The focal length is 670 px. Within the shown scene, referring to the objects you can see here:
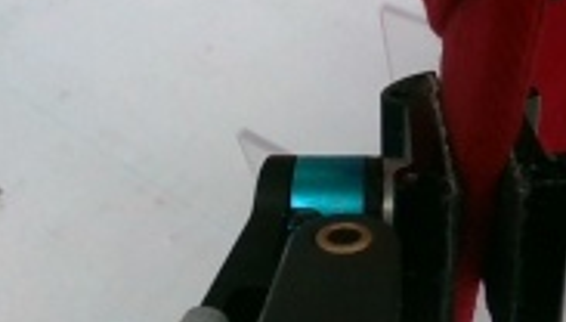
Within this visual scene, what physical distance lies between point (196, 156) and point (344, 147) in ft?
0.202

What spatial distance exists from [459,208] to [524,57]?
0.066ft

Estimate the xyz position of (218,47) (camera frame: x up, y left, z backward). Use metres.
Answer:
(0.055, 0.030, -0.328)

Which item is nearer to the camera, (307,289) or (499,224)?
(307,289)

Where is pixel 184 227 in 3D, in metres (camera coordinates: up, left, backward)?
(-0.024, 0.035, -0.261)

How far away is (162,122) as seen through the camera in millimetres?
303

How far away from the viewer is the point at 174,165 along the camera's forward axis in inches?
11.15

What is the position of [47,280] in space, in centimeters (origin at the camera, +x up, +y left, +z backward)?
(-4.2, 8.3, -26.1)

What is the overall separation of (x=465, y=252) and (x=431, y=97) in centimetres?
2.5

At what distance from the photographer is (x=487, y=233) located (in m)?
0.088

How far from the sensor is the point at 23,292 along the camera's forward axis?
26.0 centimetres

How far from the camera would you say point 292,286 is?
65 mm

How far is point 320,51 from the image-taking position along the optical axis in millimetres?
310

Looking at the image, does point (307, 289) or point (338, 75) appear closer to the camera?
point (307, 289)

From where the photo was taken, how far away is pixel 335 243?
73 millimetres

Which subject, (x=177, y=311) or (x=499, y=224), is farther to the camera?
(x=177, y=311)

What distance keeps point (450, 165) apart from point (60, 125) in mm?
263

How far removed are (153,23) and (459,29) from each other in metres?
0.297

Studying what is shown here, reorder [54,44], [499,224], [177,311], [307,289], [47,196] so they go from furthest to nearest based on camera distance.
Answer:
[54,44] → [47,196] → [177,311] → [499,224] → [307,289]

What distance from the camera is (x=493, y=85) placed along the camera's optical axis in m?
0.078

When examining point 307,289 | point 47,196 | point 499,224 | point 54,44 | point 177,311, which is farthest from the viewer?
point 54,44

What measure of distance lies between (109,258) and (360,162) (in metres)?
0.189

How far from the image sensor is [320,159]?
0.090 meters
